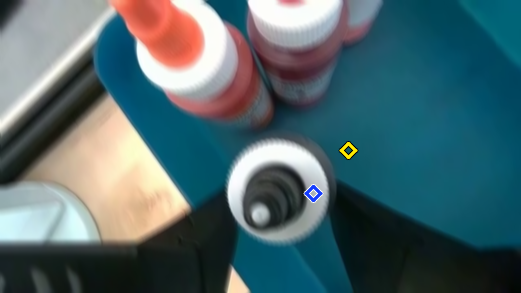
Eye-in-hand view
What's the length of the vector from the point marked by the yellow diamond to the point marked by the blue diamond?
About 9.7 centimeters.
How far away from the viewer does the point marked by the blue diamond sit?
About 6.7 centimeters.
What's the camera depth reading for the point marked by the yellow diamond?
About 15.6 centimeters.
